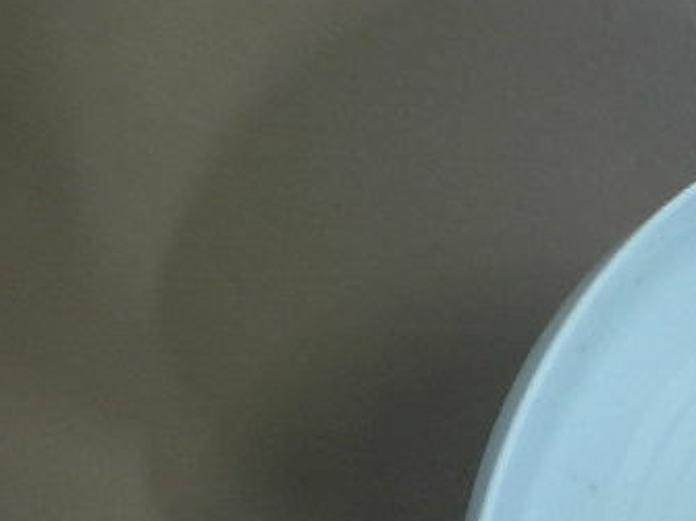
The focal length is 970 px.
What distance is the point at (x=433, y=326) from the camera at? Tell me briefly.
Measured from the camera, the point at (x=433, y=326) is 228 mm away.
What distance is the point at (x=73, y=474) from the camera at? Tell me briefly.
Measured from the camera, the point at (x=73, y=474) is 200 mm away.
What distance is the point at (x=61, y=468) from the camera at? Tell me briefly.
Measured from the camera, the point at (x=61, y=468) is 198 mm away.
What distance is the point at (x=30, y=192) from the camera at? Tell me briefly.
Measured from the camera, the point at (x=30, y=192) is 187 mm away.
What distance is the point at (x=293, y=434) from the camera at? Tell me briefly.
Measured from the camera, the point at (x=293, y=434) is 218 mm away.
